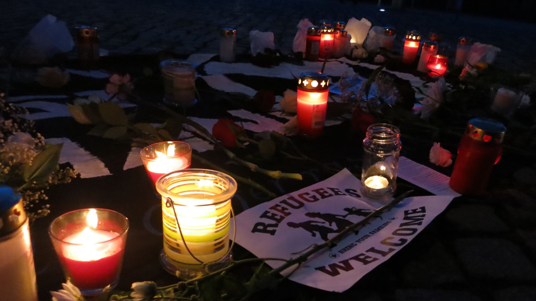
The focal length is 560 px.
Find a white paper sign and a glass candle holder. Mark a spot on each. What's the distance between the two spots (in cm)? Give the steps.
White paper sign: pixel (329, 220), depth ≈ 78.1 cm
Glass candle holder: pixel (195, 219), depth ≈ 63.0 cm
Offset in the image plane ≈ 16.7 cm
Depth offset = 78.1 − 63.0 = 15.1 cm
Total distance = √(offset in the image plane² + depth offset²) = √(16.7² + 15.1²) = 22.5 cm
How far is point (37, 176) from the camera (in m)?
0.718
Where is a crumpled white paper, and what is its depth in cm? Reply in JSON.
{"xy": [45, 41], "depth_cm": 148.2}
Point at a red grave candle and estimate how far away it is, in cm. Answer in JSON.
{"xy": [90, 247], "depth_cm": 59.6}
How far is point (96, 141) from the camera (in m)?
1.023
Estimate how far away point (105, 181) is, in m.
0.876
